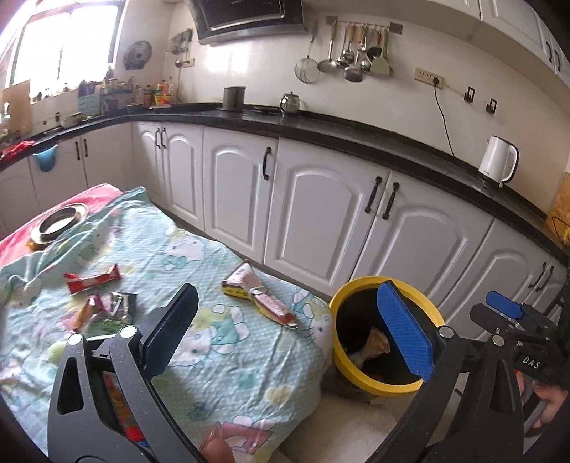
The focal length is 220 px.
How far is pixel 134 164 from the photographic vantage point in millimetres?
1321

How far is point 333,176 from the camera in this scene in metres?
0.696

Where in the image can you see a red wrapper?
(93, 280)

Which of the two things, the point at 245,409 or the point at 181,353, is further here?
the point at 181,353

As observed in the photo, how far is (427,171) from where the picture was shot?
20.22 inches

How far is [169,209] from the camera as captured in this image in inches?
51.83

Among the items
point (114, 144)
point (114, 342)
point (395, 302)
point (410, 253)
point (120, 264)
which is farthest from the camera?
point (114, 144)

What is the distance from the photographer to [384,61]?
768 mm

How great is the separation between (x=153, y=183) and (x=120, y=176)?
0.312 m

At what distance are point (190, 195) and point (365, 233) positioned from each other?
36.06 inches

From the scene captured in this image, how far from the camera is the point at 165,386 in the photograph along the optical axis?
0.172 meters

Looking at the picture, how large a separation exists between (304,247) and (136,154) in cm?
135.4

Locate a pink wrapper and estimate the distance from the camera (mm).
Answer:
(260, 296), 286 mm

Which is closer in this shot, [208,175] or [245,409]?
[245,409]

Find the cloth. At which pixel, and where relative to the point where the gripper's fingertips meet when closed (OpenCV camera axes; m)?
[221,356], offset (-0.076, 0.122, 0.094)

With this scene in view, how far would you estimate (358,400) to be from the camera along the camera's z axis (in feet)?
0.867

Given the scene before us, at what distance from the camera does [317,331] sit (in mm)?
280

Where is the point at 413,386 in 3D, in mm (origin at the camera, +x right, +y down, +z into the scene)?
(207, 257, 237)

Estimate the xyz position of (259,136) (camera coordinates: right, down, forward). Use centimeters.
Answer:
(-9.1, -33.7, 76.4)

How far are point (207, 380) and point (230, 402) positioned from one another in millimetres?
38
